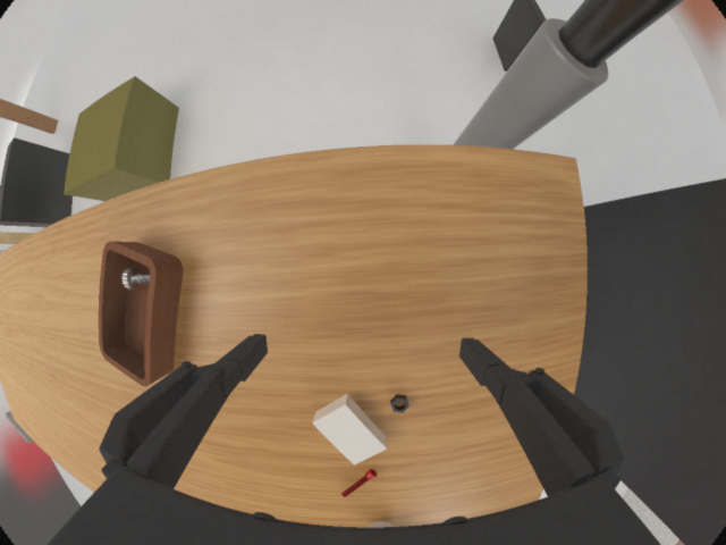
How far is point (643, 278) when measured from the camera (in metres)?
0.31

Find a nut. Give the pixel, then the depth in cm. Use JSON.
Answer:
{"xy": [399, 408], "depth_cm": 19.4}

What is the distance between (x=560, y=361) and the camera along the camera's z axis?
0.19 metres

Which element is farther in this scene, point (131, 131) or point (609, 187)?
point (609, 187)

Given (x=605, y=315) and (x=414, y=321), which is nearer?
(x=414, y=321)

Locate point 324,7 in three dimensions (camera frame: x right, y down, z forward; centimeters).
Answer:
(-19.6, -136.5, 94.1)

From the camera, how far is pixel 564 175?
181mm

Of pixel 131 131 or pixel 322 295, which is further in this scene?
pixel 131 131

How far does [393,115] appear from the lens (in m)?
0.98

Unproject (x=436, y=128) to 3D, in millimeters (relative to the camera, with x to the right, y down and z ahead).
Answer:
(293, -575, 974)

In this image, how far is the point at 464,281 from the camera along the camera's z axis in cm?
19.0

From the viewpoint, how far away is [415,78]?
961 mm

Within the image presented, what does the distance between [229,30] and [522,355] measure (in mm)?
1805

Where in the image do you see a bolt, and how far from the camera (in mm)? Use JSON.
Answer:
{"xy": [360, 481], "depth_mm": 197}

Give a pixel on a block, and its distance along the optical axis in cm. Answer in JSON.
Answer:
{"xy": [349, 429], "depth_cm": 18.2}

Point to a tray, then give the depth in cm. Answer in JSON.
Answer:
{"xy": [131, 311], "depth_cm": 19.8}

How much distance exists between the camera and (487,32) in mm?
924

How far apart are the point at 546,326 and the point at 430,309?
0.344 feet

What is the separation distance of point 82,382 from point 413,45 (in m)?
1.53

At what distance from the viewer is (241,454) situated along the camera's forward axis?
20.6 centimetres

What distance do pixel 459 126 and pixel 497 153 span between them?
979mm
